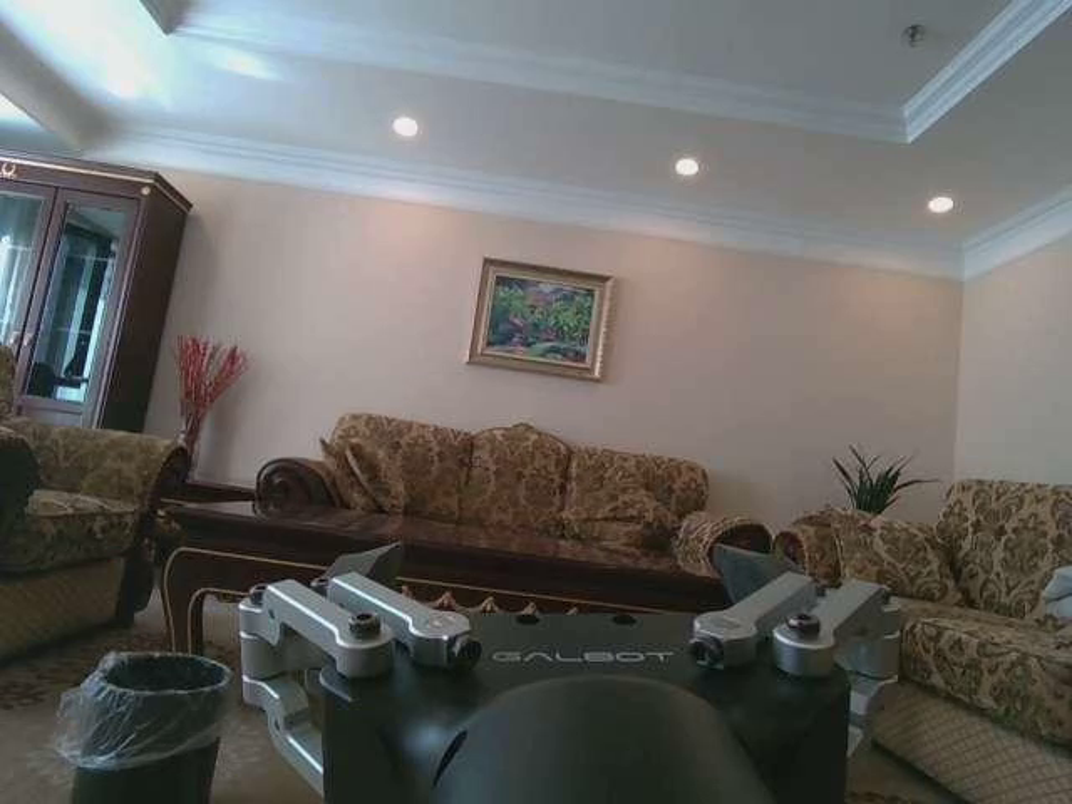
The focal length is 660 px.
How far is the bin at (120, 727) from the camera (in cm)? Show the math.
Actual size ≈ 25.8 cm
Opposite edges: (57, 727), (221, 727)
Apparent size = 221 − 57 = 164 px
Distance = focal length × actual size ÷ apparent size = 660 × 25.8 ÷ 164 = 103.8 cm
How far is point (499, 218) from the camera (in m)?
4.027
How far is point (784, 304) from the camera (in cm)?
403.6
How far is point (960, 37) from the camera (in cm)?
258.3
